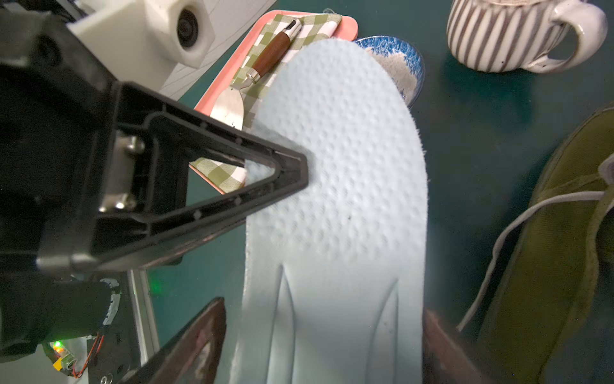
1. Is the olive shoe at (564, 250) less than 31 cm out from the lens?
yes
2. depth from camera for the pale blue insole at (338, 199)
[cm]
approximately 9.4 cm
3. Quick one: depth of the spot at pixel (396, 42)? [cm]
approximately 24.0 cm
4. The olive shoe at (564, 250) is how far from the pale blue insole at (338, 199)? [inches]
approximately 6.3 in
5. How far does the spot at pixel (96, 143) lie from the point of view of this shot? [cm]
approximately 7.1 cm
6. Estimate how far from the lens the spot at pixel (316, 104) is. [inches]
approximately 4.1 in
